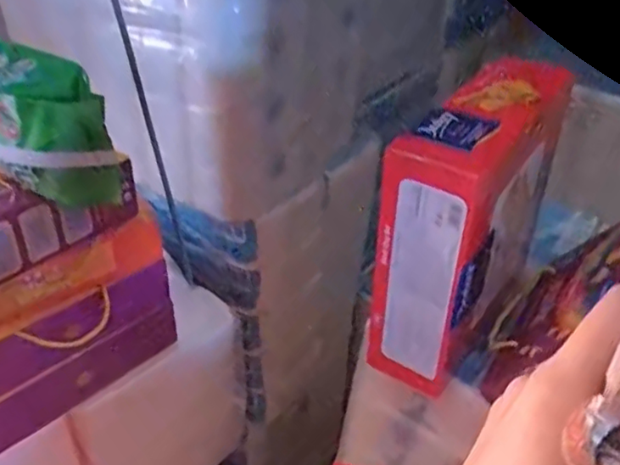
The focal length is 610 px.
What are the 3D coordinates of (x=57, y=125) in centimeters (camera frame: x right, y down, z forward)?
(-20.3, -8.6, 49.2)

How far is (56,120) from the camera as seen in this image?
0.487 metres

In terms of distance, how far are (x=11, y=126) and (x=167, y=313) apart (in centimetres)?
31.7

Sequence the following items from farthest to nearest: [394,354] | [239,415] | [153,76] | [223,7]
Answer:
[239,415] → [153,76] → [223,7] → [394,354]

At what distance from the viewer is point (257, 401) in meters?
1.128

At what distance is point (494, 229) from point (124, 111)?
0.661 metres

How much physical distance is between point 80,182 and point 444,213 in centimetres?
31.8

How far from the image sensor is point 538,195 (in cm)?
71.4

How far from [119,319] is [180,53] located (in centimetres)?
34.6

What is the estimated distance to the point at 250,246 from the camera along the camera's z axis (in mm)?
987

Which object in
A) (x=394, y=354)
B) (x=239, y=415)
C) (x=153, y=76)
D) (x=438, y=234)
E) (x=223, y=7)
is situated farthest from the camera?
(x=239, y=415)

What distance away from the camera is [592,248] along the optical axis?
665 millimetres

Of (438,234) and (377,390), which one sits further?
(377,390)

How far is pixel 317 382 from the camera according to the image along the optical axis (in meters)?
1.234

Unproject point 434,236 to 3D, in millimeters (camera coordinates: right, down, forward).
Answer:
(111, 3, 543)

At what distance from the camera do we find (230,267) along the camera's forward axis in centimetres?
97.0

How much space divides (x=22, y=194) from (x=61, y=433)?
29.6 centimetres

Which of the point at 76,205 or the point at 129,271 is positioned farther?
the point at 129,271

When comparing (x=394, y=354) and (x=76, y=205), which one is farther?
(x=394, y=354)

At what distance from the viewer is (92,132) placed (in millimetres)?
495

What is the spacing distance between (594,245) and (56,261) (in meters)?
0.559

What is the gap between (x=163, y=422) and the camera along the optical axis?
0.808 meters

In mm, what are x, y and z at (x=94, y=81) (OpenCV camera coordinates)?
(-348, -243, 989)
